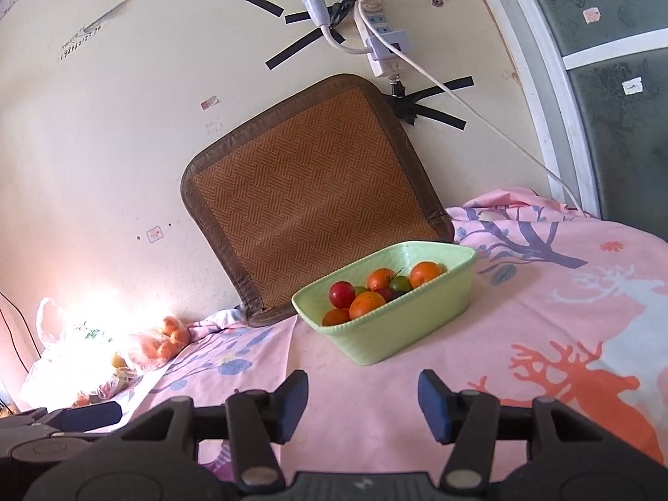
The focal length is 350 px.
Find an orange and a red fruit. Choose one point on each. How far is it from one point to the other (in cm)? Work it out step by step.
Orange: at (421, 272), depth ≈ 37.0 cm
Red fruit: at (342, 294), depth ≈ 36.0 cm
Difference across the image ≈ 8.9 cm
Depth difference = 37.0 - 36.0 = 1.0 cm
Straight-line distance = √(difference across the image² + depth difference²) = √(8.9² + 1.0²) = 9.0 cm
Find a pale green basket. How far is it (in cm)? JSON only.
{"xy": [370, 338], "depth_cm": 28.6}
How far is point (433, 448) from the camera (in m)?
0.20
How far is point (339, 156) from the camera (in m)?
0.53
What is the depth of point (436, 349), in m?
0.29
